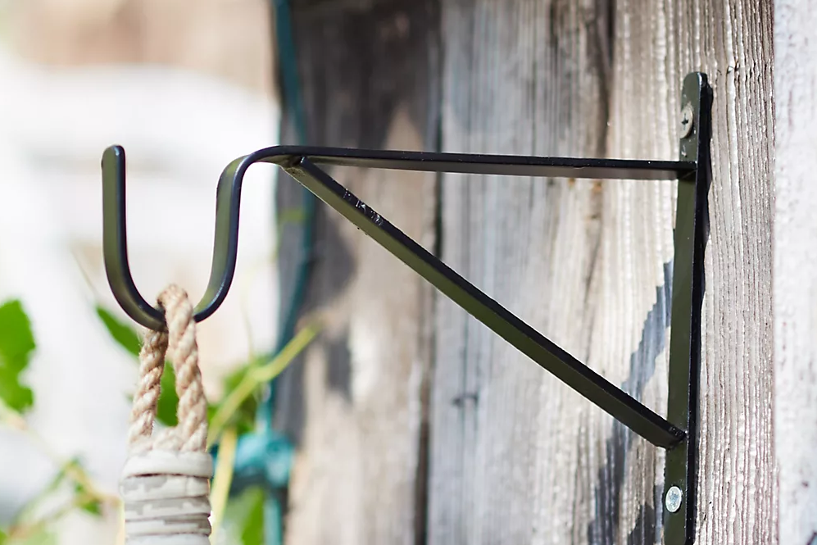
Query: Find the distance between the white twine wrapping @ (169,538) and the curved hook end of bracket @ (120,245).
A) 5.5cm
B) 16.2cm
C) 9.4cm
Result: C
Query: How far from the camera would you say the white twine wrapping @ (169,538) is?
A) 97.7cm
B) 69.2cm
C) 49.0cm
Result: B
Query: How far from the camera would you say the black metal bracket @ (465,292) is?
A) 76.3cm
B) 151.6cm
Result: A
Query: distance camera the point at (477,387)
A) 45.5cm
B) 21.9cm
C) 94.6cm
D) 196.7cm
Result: C
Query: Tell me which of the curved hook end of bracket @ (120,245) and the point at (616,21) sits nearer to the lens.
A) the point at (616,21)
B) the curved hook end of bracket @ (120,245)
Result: B
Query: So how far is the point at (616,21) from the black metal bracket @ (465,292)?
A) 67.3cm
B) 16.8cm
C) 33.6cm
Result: B
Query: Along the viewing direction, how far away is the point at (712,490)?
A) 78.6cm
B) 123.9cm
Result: A
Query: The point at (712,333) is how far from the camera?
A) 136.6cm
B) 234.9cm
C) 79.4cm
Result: C
